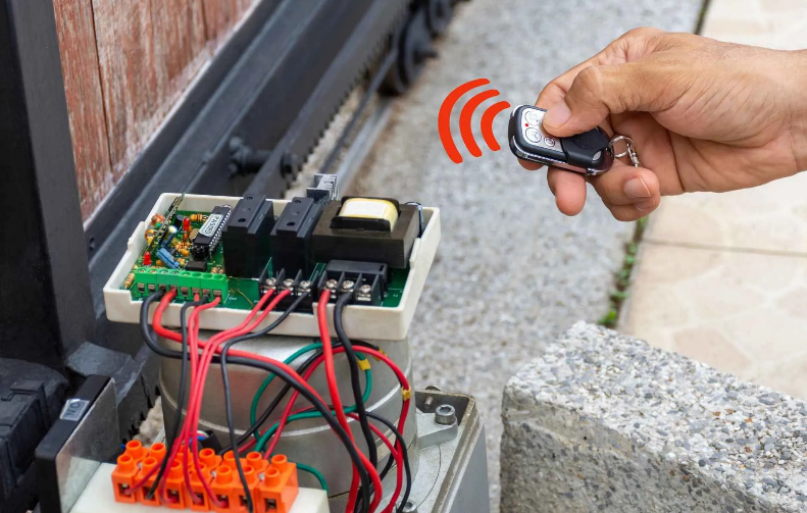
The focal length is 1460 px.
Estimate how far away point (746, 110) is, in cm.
92.8
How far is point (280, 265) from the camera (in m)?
0.715
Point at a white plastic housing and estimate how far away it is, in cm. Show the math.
Position in the image: (294, 322)
Edge pixels: (110, 276), (419, 295)
Size in pixels = sqrt((419 - 110)**2 + (295 - 276)**2) = 310 px
True size ~ 14.9 cm
Depth = focal length * true size / size in pixels = 1460 * 14.9 / 310 = 70.2 cm
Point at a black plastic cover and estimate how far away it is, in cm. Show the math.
Position in the image: (249, 237)
Edge pixels: (241, 276), (257, 195)
Size in pixels = sqrt((257 - 241)**2 + (276 - 195)**2) = 83 px
True size ~ 4.1 cm
Depth = focal length * true size / size in pixels = 1460 * 4.1 / 83 = 72.1 cm
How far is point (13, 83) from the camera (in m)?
0.784
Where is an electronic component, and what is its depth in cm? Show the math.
Position in the image: (365, 239)
Edge pixels: (311, 238), (416, 238)
Size in pixels = 416 - 311 = 105 px
True size ~ 5.0 cm
Depth = focal length * true size / size in pixels = 1460 * 5.0 / 105 = 69.5 cm
